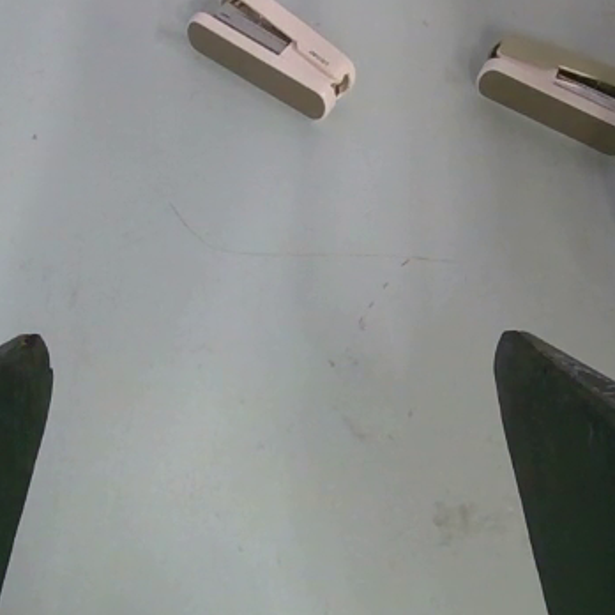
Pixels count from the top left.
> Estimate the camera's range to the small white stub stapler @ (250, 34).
Approx. 0.47 m.
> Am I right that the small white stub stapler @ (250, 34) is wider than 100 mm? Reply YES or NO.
NO.
